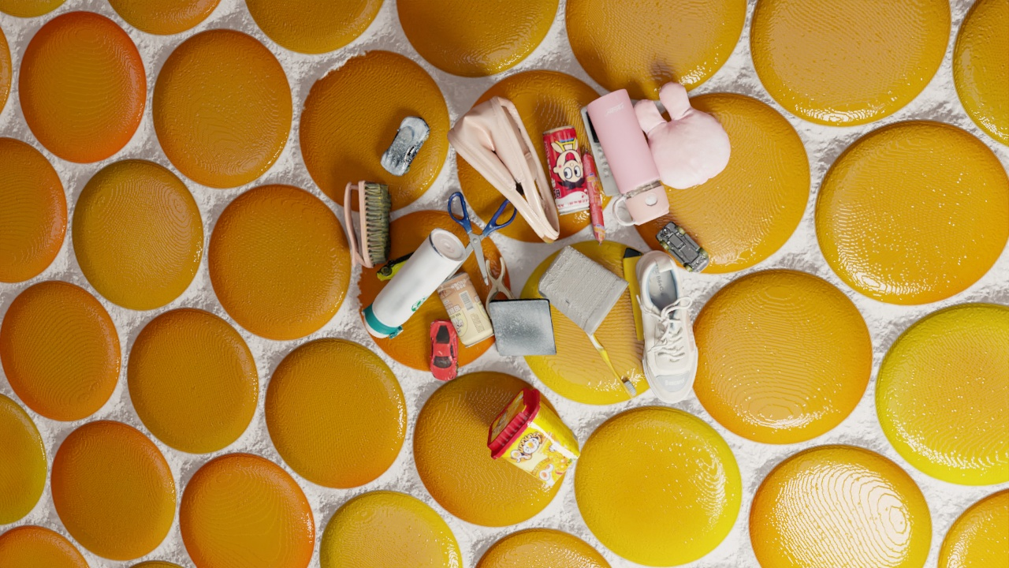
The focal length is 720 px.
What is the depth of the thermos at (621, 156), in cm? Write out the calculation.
Opposite edges: (602, 95), (646, 222)
Actual size parallel to the image plane ≈ 20.3 cm
Size in the image = √((646 − 602)² + (222 − 95)²) = 134 px
Distance = focal length × actual size / size in the image = 720 × 20.3 / 134 = 109.1 cm
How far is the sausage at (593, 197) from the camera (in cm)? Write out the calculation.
Opposite edges: (587, 151), (601, 243)
Actual size parallel to the image plane ≈ 14.8 cm
Size in the image = √((601 − 587)² + (243 − 151)²) = 93 px
Distance = focal length × actual size / size in the image = 720 × 14.8 / 93 = 114.6 cm
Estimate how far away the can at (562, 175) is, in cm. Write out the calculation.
Opposite edges: (557, 127), (574, 212)
Actual size parallel to the image plane ≈ 13.7 cm
Size in the image = √((574 − 557)² + (212 − 127)²) = 87 px
Distance = focal length × actual size / size in the image = 720 × 13.7 / 87 = 113.4 cm
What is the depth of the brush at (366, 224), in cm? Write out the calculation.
Opposite edges: (365, 180), (365, 267)
Actual size parallel to the image plane ≈ 14.5 cm
Size in the image = 267 − 180 = 87 px
Distance = focal length × actual size / size in the image = 720 × 14.5 / 87 = 120.0 cm
